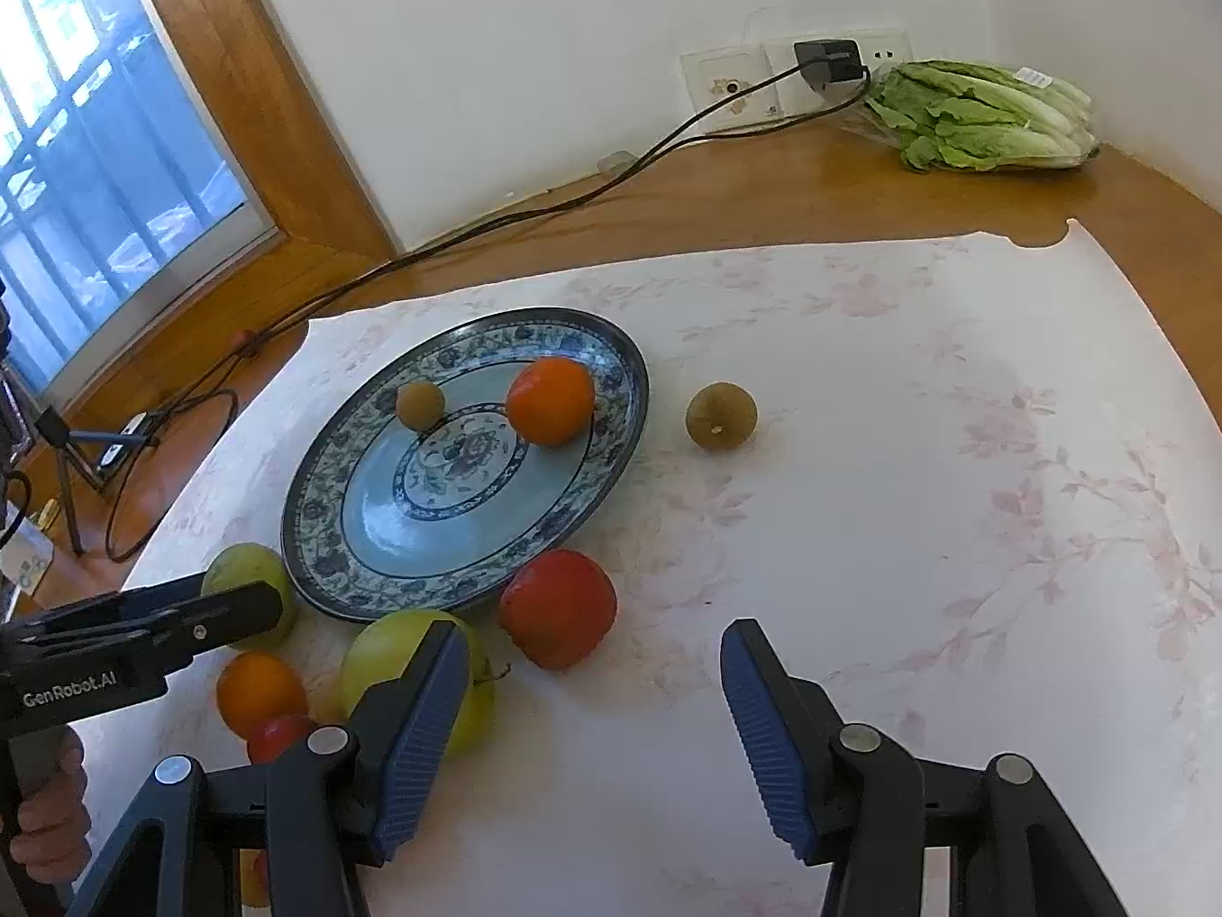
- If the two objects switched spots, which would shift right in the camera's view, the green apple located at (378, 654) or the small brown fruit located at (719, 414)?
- The green apple
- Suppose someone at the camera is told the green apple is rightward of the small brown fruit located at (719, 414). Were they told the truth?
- No
